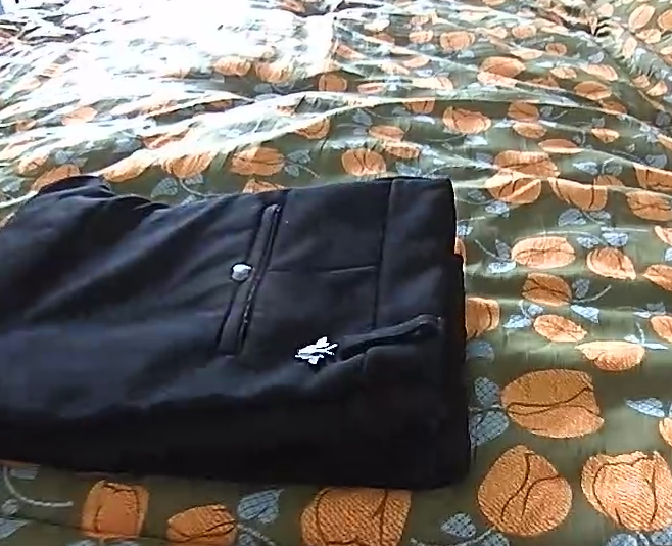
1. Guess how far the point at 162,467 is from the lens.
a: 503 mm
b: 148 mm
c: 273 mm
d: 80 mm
c: 273 mm
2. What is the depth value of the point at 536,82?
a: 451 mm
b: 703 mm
b: 703 mm
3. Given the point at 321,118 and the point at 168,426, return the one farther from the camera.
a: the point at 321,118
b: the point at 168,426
a: the point at 321,118
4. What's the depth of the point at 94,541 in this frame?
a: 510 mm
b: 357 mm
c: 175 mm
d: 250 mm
d: 250 mm
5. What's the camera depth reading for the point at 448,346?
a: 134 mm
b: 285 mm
b: 285 mm
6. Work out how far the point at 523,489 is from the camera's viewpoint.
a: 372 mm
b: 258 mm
b: 258 mm
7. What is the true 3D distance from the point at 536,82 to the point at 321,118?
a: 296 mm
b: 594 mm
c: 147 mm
a: 296 mm
